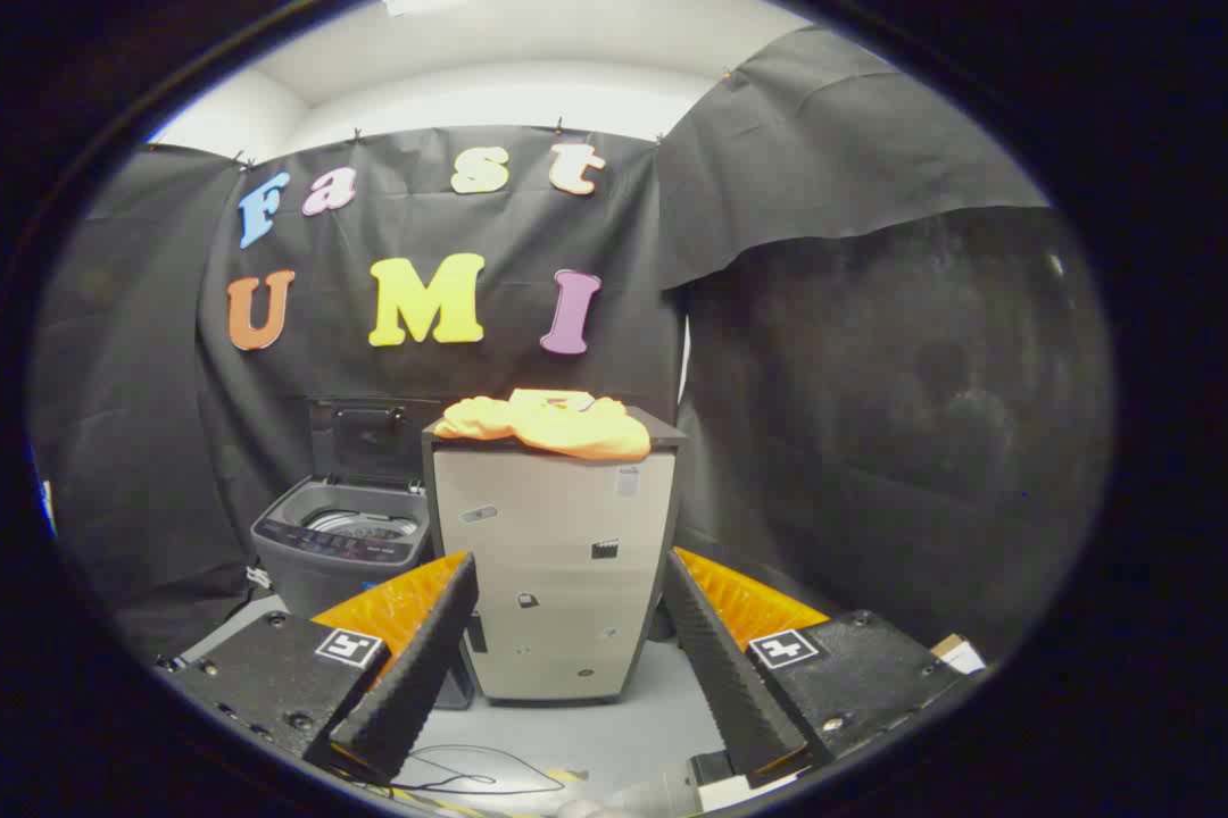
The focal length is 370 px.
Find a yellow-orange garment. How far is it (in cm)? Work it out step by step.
Location: (595, 433)
Edges: (445, 413), (647, 433)
Size in the image = sqrt((647 - 445)**2 + (433 - 413)**2) = 203 px
True size ~ 28.5 cm
Depth = focal length * true size / size in the image = 370 * 28.5 / 203 = 51.9 cm
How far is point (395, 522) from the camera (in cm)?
73.3
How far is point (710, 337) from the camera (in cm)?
91.6
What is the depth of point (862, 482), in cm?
45.8
